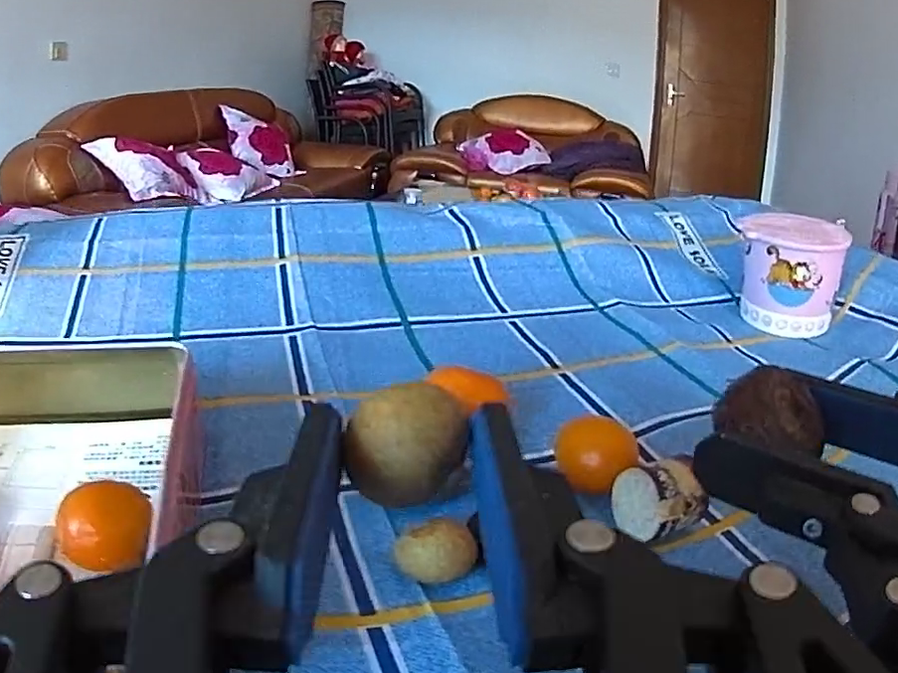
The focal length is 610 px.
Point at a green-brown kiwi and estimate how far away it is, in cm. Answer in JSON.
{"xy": [406, 456], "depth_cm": 11.3}
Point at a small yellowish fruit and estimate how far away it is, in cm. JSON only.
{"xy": [436, 549], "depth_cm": 19.7}
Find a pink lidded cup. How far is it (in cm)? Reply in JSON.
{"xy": [792, 275], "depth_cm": 40.4}
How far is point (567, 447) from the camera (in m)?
0.255
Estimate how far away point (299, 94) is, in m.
4.309
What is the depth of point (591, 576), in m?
0.070
